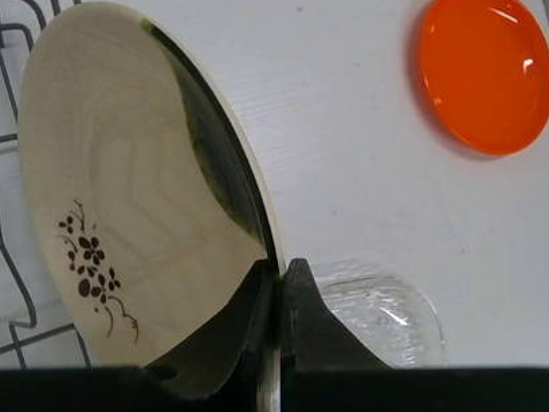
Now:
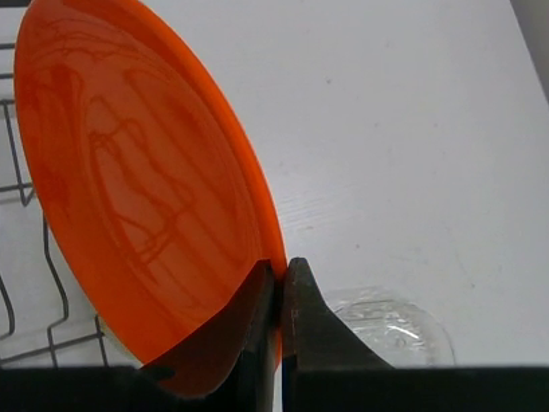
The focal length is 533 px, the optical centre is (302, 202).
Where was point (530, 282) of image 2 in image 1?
[525, 244]
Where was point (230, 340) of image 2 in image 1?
on the gripper
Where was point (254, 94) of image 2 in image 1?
[210, 26]
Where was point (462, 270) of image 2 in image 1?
[452, 235]
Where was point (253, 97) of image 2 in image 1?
[208, 29]
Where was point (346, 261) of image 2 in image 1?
[323, 230]
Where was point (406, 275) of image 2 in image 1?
[390, 244]
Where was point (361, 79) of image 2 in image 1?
[343, 6]
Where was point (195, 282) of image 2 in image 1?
hidden
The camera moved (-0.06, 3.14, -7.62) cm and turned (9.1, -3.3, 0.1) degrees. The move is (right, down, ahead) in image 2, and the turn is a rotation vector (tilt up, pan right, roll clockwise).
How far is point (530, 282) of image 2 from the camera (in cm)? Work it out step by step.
Same point in image 1: (525, 244)
Lens distortion: small
Corrected for the turn = (525, 244) rotated by (-9.1, 3.3, -0.1) degrees = (569, 333)
Parallax in y = 333 - 282 = 51 px
Pixels from centre = 333 - 202 = 131 px
Depth = (focal length · move down - pixels from centre · move ahead) / parallax = (533 · 3.14 - 131 · (-7.62)) / 51 = (1673.62 - (-998.22)) / 51 = 2671.84 / 51 = 52.4 cm
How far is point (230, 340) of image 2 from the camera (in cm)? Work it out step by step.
Same point in image 1: it moves with the camera, so can't triangulate
Depth ≈ 8.9 cm
